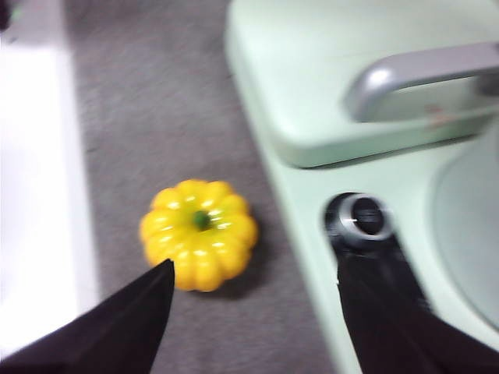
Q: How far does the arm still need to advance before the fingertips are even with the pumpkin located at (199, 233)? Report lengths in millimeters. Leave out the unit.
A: 107
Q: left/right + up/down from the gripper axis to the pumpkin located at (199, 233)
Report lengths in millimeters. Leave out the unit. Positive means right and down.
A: (-39, 44)
